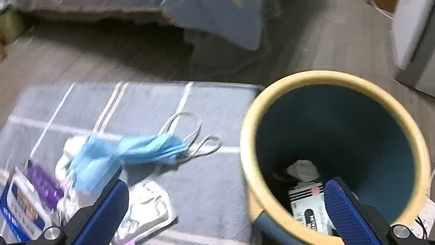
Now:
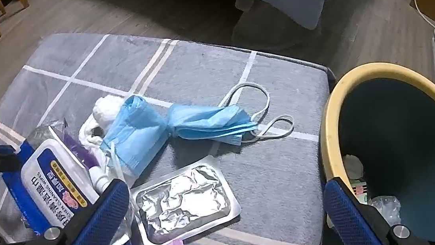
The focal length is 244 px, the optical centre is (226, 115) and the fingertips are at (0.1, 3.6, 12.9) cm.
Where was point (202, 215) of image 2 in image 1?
[146, 222]
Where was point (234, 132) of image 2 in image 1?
[169, 154]
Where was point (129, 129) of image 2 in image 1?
[87, 160]
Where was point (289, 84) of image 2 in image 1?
[218, 107]
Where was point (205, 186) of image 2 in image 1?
[149, 199]
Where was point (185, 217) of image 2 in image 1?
[134, 224]
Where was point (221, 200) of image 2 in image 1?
[160, 209]
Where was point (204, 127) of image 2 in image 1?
[143, 153]
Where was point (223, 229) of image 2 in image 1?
[165, 231]
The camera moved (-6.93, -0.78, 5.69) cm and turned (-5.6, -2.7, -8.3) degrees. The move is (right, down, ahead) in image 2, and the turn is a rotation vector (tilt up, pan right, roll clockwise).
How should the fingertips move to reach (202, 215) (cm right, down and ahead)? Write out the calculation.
In image 1: (146, 222)
Lens distortion: too large to triangulate
Depth by eye ≈ 20.4 cm
Right of the camera ≈ -2.2 cm
Down from the camera ≈ 8.9 cm
Offset = (right, down, depth) - fingertips = (-2.2, 8.9, 20.4) - (0.1, 3.6, 12.9) = (-2.3, 5.3, 7.5) cm
Between the fingers? no
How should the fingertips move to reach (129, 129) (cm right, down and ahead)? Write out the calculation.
In image 1: (87, 160)
Lens distortion: too large to triangulate
Depth by eye ≈ 22.1 cm
Right of the camera ≈ -9.3 cm
Down from the camera ≈ 1.4 cm
Offset = (right, down, depth) - fingertips = (-9.3, 1.4, 22.1) - (0.1, 3.6, 12.9) = (-9.4, -2.2, 9.2) cm
Between the fingers? no
